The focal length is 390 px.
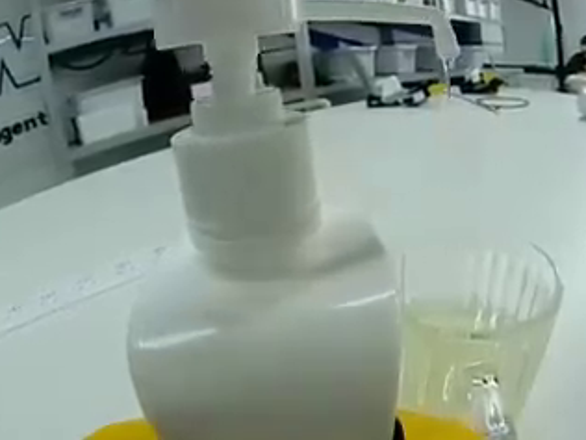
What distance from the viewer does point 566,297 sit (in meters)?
0.23

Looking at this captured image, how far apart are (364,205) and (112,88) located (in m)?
1.95

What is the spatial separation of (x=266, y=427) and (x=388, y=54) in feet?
10.98

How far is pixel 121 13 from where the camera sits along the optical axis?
5.486ft

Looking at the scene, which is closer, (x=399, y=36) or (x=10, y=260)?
(x=10, y=260)

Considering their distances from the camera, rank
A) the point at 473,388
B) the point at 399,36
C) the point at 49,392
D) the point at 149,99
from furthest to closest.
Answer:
the point at 399,36, the point at 149,99, the point at 49,392, the point at 473,388

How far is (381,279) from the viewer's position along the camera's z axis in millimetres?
74

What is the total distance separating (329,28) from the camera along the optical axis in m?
3.13

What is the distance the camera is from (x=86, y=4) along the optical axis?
167.5 cm

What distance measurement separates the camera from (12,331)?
27.8 cm

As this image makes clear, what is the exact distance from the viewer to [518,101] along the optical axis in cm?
109.7

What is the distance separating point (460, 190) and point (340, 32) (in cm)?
321.2

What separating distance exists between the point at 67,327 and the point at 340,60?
8.954ft

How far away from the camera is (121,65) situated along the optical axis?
228.0 cm

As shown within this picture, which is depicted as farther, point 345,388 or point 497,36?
point 497,36

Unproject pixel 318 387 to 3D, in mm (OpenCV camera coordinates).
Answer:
(5, 31, 69)

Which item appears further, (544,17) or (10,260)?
(544,17)

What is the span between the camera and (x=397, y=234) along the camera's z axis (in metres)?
0.35

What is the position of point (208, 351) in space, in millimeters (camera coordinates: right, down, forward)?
(-16, 24, 68)

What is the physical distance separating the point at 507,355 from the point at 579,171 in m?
0.51

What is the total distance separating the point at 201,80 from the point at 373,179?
219.5 cm

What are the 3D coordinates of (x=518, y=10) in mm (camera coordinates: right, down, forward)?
(2785, -2641, 3786)

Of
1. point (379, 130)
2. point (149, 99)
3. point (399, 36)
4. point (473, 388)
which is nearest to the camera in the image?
point (473, 388)
